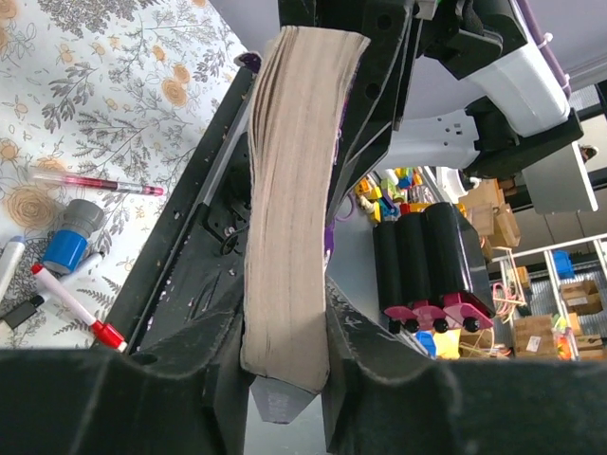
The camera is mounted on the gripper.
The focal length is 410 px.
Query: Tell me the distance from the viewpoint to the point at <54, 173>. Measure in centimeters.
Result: about 37.0 centimeters
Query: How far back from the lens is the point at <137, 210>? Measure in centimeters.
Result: about 44.4 centimeters
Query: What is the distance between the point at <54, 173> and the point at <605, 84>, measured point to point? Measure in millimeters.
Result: about 966 millimeters
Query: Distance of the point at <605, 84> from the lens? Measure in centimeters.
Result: about 81.6 centimeters
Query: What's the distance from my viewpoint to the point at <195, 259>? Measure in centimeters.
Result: about 49.1 centimeters
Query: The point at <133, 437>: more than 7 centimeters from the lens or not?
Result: no
